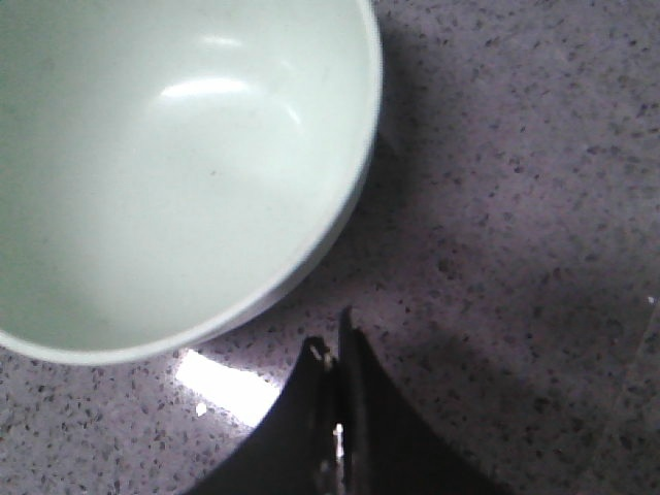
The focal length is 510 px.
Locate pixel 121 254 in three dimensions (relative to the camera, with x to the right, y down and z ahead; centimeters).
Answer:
(-6.9, 0.6, 17.2)

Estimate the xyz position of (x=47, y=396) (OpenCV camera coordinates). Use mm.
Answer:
(-96, 55, 176)

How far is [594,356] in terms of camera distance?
0.143 metres

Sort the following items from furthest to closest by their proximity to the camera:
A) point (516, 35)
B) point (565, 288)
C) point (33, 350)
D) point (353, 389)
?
point (516, 35), point (565, 288), point (33, 350), point (353, 389)

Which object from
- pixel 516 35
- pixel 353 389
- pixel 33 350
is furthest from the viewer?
pixel 516 35

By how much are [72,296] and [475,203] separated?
126mm

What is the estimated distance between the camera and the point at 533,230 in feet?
0.511

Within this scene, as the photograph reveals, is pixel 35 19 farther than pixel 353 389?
Yes

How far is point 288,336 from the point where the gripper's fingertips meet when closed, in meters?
0.050

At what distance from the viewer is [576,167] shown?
158mm

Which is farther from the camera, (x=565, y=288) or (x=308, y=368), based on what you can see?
(x=565, y=288)

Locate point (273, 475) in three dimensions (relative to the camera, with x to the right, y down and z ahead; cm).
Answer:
(-0.7, 3.0, 6.5)

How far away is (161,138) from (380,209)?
0.085 metres

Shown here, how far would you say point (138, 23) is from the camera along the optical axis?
0.174m

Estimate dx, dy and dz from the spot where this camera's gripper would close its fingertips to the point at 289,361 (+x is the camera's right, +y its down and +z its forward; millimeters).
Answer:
(-15, 8, 45)

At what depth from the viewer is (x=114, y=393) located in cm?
17.1

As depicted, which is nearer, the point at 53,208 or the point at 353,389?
the point at 353,389

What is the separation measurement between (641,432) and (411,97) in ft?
0.398

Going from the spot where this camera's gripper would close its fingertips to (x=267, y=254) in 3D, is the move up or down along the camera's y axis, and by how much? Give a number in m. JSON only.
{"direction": "up", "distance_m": 0.026}

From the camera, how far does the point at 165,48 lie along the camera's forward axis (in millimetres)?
182

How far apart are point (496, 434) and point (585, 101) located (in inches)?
4.19

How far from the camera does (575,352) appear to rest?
5.66 inches

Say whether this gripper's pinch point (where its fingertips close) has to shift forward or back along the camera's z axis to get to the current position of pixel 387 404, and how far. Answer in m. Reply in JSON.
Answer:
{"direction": "back", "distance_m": 0.034}

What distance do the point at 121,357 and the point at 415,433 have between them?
6.9 centimetres

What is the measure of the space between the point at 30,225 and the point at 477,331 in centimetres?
14.0

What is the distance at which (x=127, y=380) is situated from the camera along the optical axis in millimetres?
171

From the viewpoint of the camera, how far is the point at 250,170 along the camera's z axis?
0.180 metres
